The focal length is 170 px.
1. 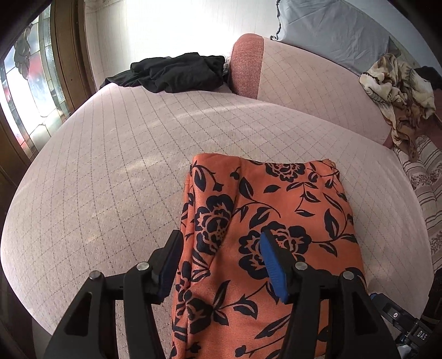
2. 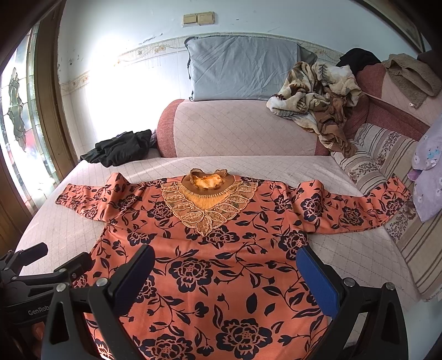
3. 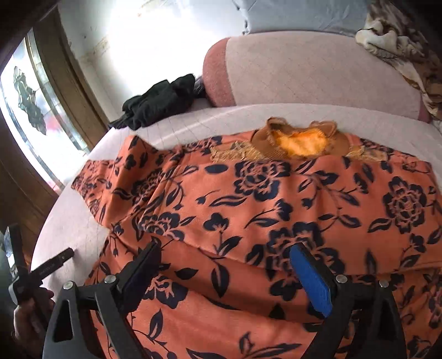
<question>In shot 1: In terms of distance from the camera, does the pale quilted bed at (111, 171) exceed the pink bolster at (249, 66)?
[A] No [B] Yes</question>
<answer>A</answer>
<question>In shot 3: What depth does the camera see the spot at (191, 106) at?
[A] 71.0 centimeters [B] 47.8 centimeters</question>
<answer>B</answer>
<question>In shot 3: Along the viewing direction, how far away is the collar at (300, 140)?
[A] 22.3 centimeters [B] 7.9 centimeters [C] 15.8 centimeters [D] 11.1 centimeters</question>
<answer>A</answer>
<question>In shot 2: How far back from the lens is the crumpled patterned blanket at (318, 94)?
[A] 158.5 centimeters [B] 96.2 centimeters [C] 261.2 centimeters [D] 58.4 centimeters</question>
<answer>D</answer>
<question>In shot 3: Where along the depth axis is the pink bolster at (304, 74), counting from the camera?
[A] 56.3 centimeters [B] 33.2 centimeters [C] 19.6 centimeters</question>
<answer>B</answer>
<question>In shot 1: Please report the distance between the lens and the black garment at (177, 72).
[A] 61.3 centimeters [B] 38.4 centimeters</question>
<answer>B</answer>
